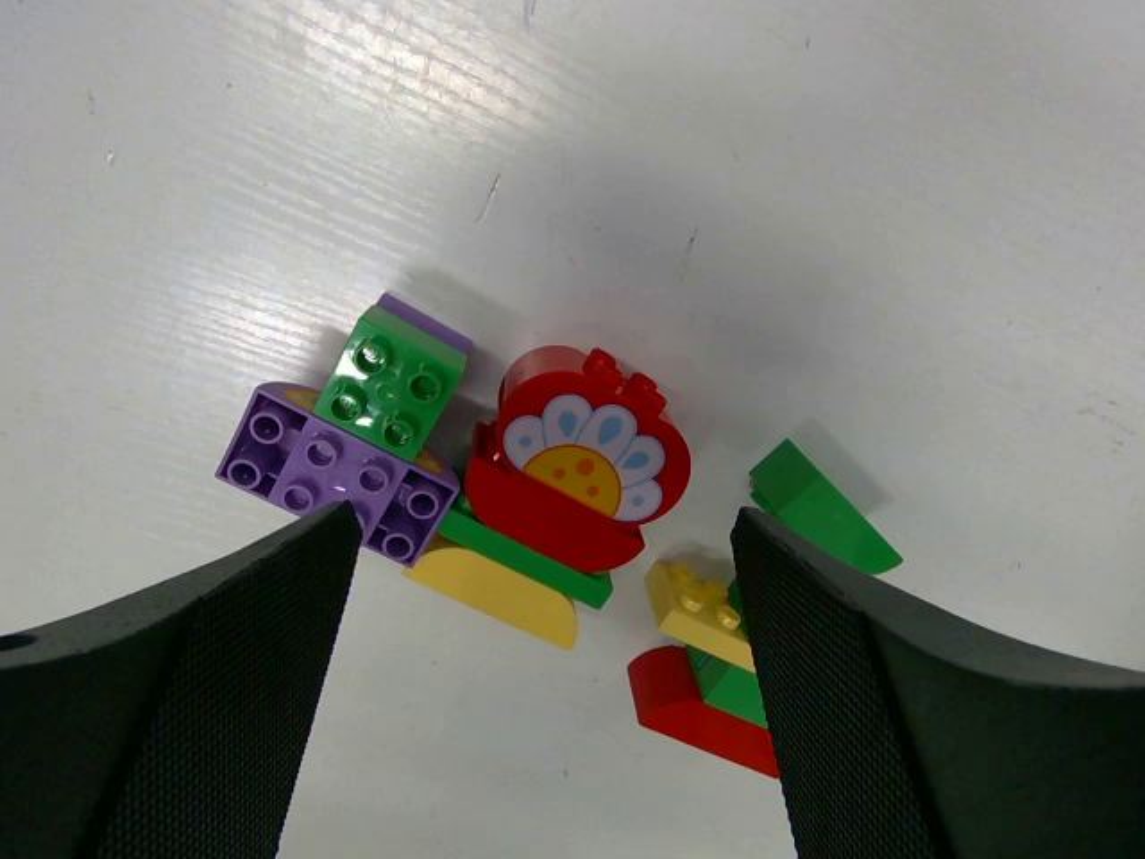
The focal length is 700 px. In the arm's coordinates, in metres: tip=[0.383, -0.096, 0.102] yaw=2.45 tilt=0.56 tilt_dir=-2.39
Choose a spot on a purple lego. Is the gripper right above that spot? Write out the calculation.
Purple lego: pixel (387, 303)
Where the gripper would land: (534, 426)
Error right in the image: about -0.046 m
Error up in the image: about 0.033 m
Image right, in the arm's axes = (cos(yaw), sin(yaw)) = (cos(2.45), sin(2.45)) = (-0.770, 0.638)
Image up, in the arm's axes = (-sin(yaw), cos(yaw)) = (-0.638, -0.770)
Move = error right * image right + error up * image up = -0.046 * (-0.770, 0.638) + 0.033 * (-0.638, -0.770) = (0.014, -0.055) m
Goal = tip + move = (0.383, -0.096) + (0.014, -0.055) = (0.397, -0.151) m
Length of the move = sqrt(0.014^2 + (-0.055)^2) = 0.057 m
Lined up (within 0.02 m)? 0.057 >= 0.02, so no
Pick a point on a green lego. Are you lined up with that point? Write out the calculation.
Green lego: pixel (387, 392)
Where the gripper would land: (534, 426)
Error right in the image: about -0.042 m
Error up in the image: about 0.013 m
Image right, in the arm's axes = (cos(yaw), sin(yaw)) = (cos(2.45), sin(2.45)) = (-0.770, 0.638)
Image up, in the arm's axes = (-sin(yaw), cos(yaw)) = (-0.638, -0.770)
Move = error right * image right + error up * image up = -0.042 * (-0.770, 0.638) + 0.013 * (-0.638, -0.770) = (0.024, -0.037) m
Goal = tip + move = (0.383, -0.096) + (0.024, -0.037) = (0.407, -0.133) m
Length of the move = sqrt(0.024^2 + (-0.037)^2) = 0.044 m
Lined up (within 0.02 m)? 0.044 >= 0.02, so no
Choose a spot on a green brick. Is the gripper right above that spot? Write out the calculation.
Green brick: pixel (729, 688)
Where the gripper would land: (534, 426)
Error right in the image: about 0.068 m
Error up in the image: about -0.101 m
Image right, in the arm's axes = (cos(yaw), sin(yaw)) = (cos(2.45), sin(2.45)) = (-0.770, 0.638)
Image up, in the arm's axes = (-sin(yaw), cos(yaw)) = (-0.638, -0.770)
Move = error right * image right + error up * image up = 0.068 * (-0.770, 0.638) + (-0.101) * (-0.638, -0.770) = (0.012, 0.121) m
Goal = tip + move = (0.383, -0.096) + (0.012, 0.121) = (0.395, 0.025) m
Length of the move = sqrt(0.012^2 + 0.121^2) = 0.122 m
Lined up (within 0.02 m)? 0.122 >= 0.02, so no
